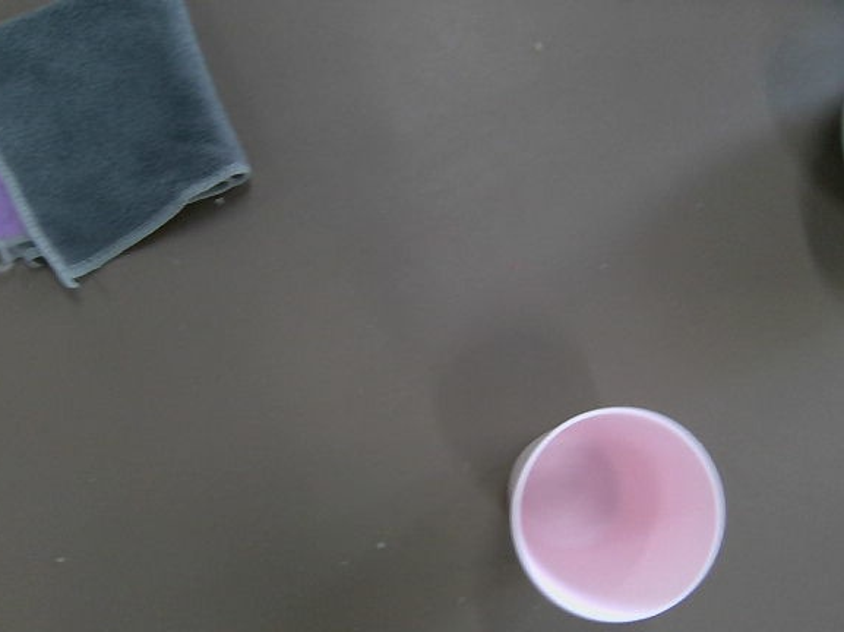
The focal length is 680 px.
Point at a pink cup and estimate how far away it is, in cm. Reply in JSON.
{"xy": [618, 493], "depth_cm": 32.2}
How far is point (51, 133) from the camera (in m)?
0.329
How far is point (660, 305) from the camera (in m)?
0.338
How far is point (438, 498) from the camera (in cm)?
32.6
